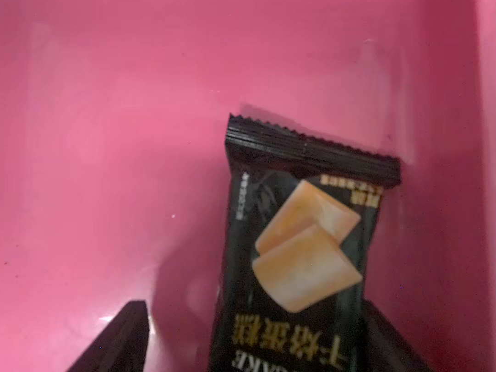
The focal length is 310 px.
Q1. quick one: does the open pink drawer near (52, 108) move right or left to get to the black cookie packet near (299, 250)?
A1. right

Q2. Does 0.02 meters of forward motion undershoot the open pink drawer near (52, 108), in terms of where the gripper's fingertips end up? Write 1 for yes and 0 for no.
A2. 1

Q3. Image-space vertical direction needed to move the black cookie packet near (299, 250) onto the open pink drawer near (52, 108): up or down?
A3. up

